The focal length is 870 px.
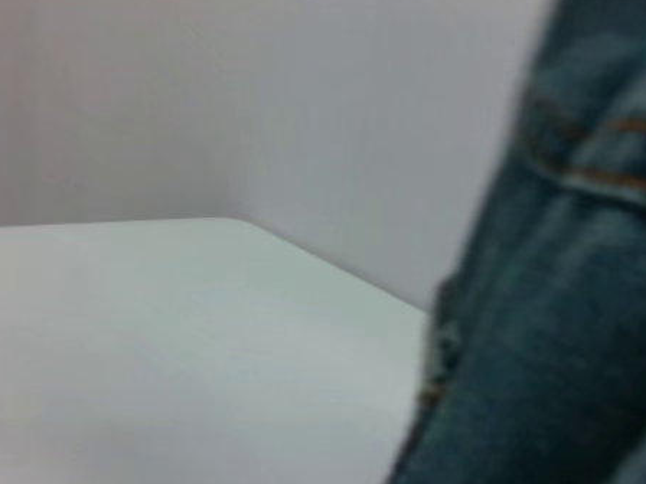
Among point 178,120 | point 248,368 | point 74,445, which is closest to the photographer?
point 74,445

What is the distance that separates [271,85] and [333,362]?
0.941ft

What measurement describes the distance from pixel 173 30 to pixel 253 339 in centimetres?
38.0

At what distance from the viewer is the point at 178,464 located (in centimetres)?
35.8

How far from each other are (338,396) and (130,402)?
103 mm

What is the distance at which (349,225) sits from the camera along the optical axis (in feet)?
2.077

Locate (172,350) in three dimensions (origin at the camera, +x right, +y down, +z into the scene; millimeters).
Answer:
(-80, 58, 466)

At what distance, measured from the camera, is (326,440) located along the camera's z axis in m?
0.394

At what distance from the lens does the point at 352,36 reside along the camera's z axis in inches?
24.34

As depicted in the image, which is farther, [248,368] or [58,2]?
[58,2]

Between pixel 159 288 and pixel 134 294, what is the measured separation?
0.063ft

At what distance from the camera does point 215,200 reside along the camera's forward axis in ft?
2.484

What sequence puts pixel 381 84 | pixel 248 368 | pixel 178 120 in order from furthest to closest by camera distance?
pixel 178 120 > pixel 381 84 > pixel 248 368

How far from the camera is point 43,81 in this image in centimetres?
95.0

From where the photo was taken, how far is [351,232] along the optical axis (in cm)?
63.2

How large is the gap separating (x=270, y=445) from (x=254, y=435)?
1.0 centimetres

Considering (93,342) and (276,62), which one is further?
(276,62)

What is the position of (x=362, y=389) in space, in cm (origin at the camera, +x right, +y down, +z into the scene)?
(2.1, 7.7, 45.0)

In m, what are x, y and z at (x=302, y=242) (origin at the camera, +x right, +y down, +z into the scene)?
(-0.016, 0.001, 0.677)

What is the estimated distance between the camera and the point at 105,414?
0.390 meters

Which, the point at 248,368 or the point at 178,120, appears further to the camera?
the point at 178,120

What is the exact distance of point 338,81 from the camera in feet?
2.079

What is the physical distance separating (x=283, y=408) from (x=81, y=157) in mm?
568
